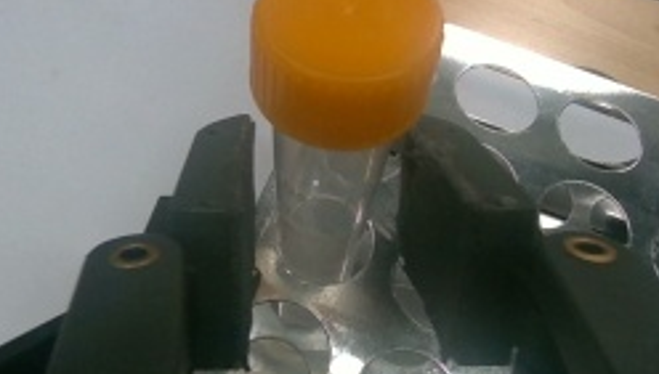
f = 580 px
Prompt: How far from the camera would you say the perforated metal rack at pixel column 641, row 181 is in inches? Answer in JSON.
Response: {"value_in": 4.9}

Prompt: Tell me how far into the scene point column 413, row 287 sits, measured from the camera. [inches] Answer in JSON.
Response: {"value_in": 3.9}

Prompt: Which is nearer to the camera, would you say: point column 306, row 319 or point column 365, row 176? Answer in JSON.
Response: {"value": "point column 365, row 176"}

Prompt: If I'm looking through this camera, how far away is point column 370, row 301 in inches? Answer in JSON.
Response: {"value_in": 4.1}

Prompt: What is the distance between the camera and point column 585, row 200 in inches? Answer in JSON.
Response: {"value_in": 4.8}

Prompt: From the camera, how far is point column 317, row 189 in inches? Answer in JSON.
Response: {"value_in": 2.8}

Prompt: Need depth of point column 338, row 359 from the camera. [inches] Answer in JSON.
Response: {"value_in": 4.0}

